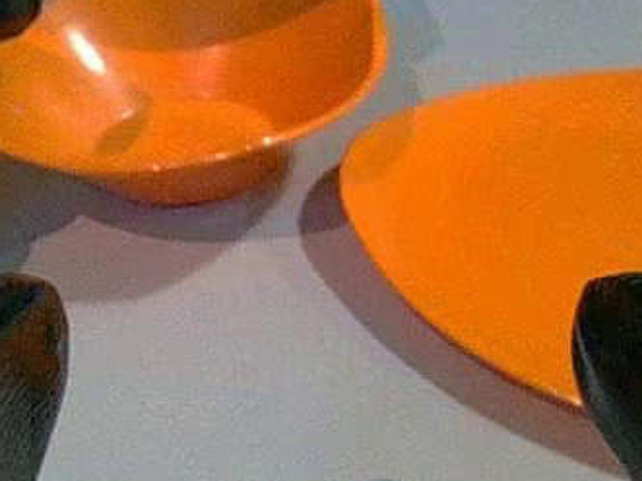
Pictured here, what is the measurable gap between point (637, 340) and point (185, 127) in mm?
325

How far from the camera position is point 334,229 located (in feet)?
1.034

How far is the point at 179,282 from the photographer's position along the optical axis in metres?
0.293

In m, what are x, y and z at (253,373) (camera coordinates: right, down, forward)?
(-0.022, 0.043, 0.256)

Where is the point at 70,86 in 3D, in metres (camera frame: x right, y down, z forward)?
(-0.125, -0.077, 0.385)

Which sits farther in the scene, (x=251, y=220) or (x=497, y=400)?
(x=251, y=220)

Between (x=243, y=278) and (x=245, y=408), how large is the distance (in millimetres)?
62

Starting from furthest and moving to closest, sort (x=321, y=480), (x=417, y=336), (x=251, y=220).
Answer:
1. (x=251, y=220)
2. (x=417, y=336)
3. (x=321, y=480)

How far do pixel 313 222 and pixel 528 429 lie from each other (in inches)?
4.80

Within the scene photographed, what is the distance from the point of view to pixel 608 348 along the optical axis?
95 millimetres

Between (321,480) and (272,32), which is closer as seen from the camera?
(321,480)

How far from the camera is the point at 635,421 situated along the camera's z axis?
91 millimetres

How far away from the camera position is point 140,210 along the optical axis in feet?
1.086

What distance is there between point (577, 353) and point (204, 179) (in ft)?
0.712

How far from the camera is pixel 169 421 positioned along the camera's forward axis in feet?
0.794

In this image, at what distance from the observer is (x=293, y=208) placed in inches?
12.85

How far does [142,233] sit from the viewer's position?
12.53 inches
